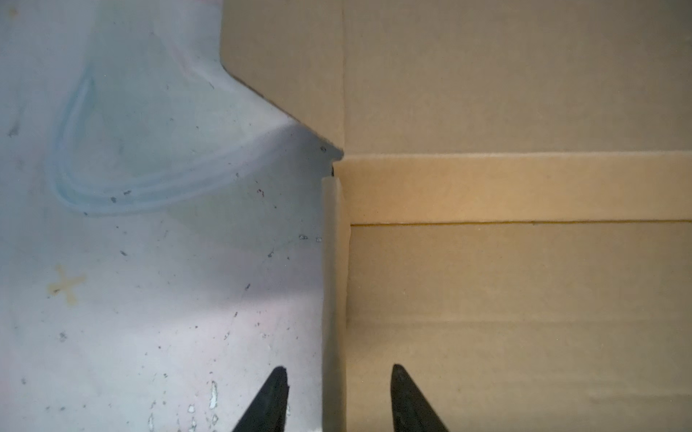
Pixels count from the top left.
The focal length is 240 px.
The estimated depth of the spot at pixel (x=123, y=323) from the camera is 141 mm.
From where the picture was taken, the spot at pixel (x=495, y=332) is about 143 mm away.
Of the spot at pixel (x=251, y=108) and the spot at pixel (x=328, y=394), the camera is closer to the spot at pixel (x=328, y=394).
